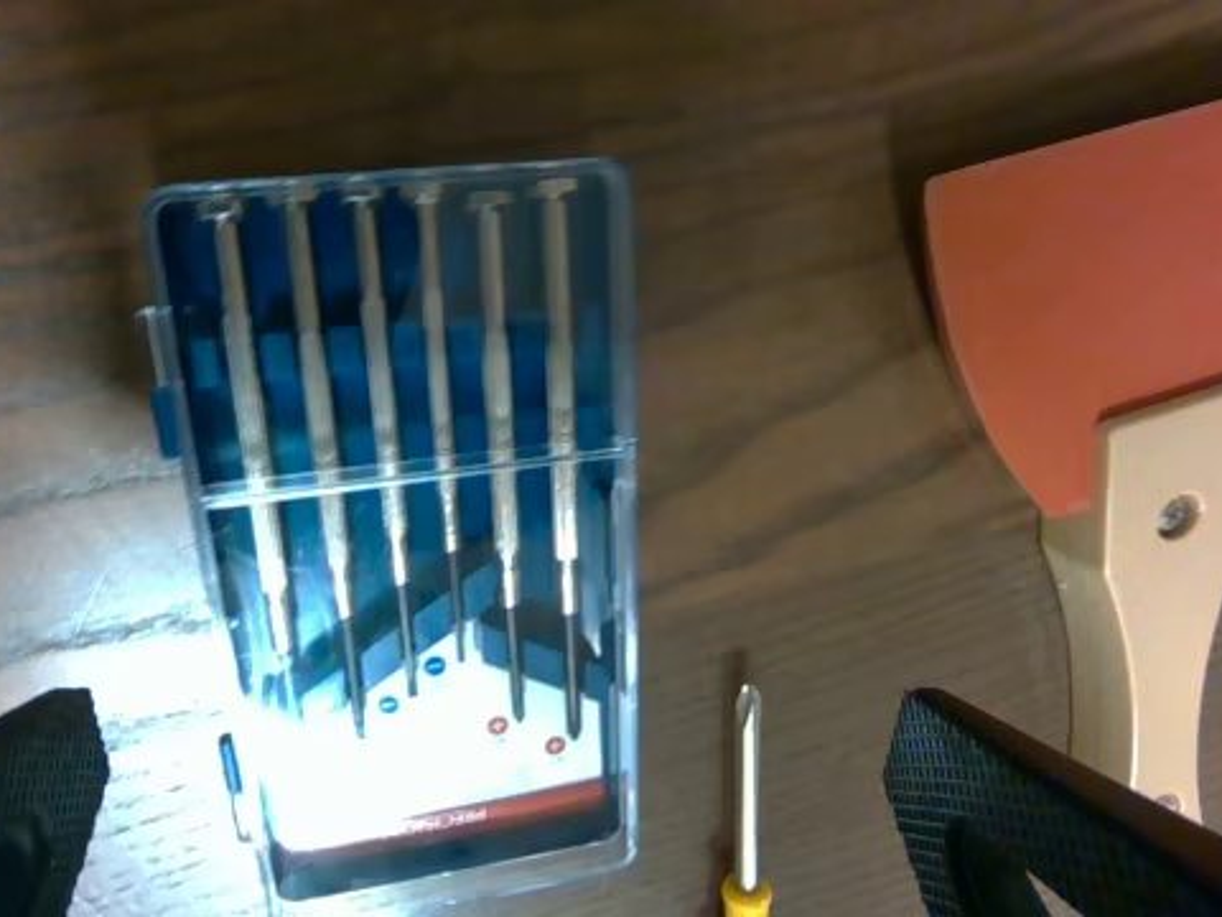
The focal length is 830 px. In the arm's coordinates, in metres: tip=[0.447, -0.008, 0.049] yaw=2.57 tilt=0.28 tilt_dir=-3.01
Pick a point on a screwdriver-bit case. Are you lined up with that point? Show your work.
Screwdriver-bit case: pixel (390, 510)
Where the gripper would land: (426, 582)
Offset right in the image ≈ -0.006 m
Offset up in the image ≈ 0.014 m
Image right, in the arm's axes = (cos(yaw), sin(yaw)) = (cos(2.57), sin(2.57)) = (-0.841, 0.541)
Image up, in the arm's axes = (-sin(yaw), cos(yaw)) = (-0.541, -0.841)
Move = offset right * image right + offset up * image up = -0.006 * (-0.841, 0.541) + 0.014 * (-0.541, -0.841) = (-0.003, -0.015) m
Target = tip + move = (0.447, -0.008) + (-0.003, -0.015) = (0.444, -0.023) m
Distance to move = sqrt((-0.003)^2 + (-0.015)^2) = 0.015 m
Lined up (within 0.02 m)? 0.015 < 0.02, so yes
